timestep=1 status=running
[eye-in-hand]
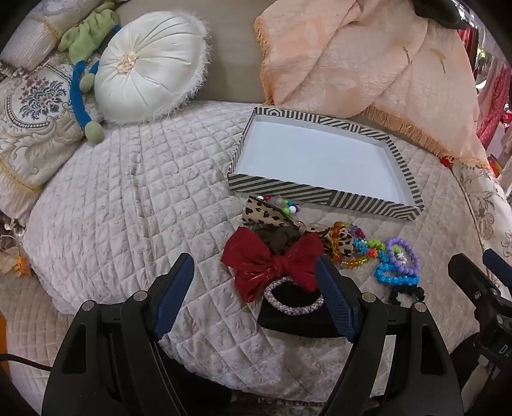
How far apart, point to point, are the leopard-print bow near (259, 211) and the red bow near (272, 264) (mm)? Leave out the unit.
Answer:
63
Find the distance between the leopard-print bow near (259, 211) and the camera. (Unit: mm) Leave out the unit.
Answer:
226
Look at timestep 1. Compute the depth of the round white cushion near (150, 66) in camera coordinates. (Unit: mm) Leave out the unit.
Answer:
344
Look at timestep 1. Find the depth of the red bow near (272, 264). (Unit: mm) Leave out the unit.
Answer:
195
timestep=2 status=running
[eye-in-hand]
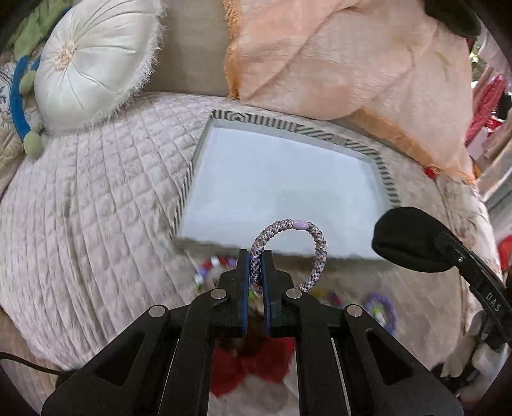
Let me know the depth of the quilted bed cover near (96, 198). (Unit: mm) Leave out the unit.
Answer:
220
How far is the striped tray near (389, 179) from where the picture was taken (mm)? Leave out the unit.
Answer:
297
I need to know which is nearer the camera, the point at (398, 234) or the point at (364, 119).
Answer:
point at (398, 234)
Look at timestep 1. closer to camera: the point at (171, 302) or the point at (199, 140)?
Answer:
point at (171, 302)
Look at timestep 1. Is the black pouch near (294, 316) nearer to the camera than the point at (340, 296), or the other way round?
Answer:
point at (340, 296)
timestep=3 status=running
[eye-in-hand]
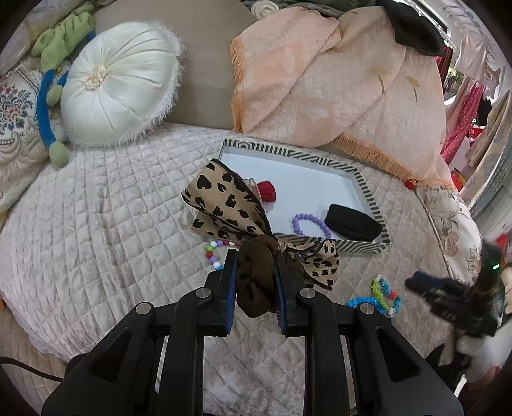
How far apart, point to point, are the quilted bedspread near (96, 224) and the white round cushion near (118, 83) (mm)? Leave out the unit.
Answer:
324
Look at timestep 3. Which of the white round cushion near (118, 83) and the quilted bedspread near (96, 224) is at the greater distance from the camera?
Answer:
white round cushion
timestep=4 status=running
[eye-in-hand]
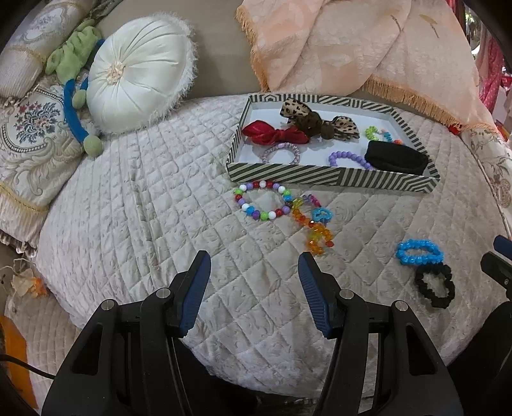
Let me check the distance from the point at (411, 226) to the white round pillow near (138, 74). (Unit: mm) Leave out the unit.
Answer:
626
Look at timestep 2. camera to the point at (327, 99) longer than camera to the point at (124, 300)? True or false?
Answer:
true
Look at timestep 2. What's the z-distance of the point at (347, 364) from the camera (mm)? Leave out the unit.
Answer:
45
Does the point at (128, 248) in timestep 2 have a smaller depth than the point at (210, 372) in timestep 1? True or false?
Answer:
false
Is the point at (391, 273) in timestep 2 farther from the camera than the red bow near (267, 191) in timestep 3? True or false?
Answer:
false
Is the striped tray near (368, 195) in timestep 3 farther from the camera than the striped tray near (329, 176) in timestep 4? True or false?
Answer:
true
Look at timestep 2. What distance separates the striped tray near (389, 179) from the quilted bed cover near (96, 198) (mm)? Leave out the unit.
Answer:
484
